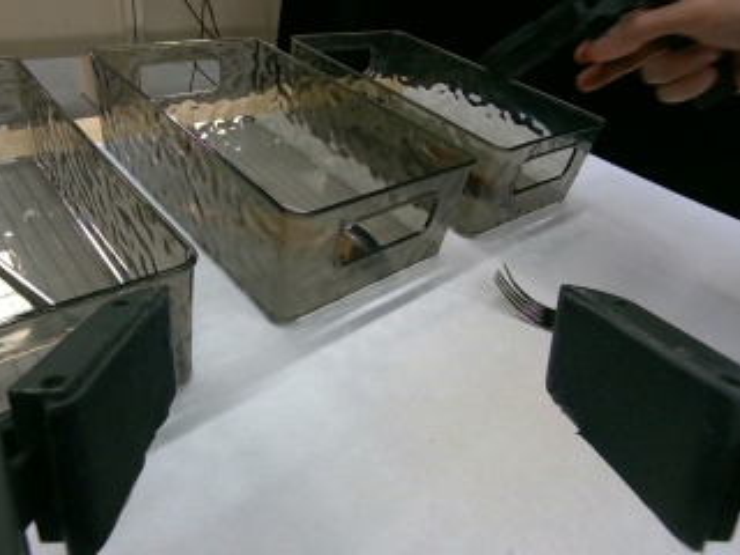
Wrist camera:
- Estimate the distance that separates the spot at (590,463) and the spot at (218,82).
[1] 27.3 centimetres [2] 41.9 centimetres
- [2] 41.9 centimetres
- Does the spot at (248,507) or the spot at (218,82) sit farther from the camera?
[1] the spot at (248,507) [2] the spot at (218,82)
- [2] the spot at (218,82)
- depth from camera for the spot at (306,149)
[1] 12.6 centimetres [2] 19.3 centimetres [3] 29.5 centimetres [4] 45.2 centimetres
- [4] 45.2 centimetres
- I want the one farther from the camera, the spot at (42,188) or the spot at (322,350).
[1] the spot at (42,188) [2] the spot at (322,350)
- [1] the spot at (42,188)
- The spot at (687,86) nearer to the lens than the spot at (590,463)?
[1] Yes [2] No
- [2] No
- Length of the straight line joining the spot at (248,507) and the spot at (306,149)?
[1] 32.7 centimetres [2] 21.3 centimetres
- [1] 32.7 centimetres
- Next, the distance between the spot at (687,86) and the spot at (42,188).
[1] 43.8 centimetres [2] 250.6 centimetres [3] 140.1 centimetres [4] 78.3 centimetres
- [1] 43.8 centimetres
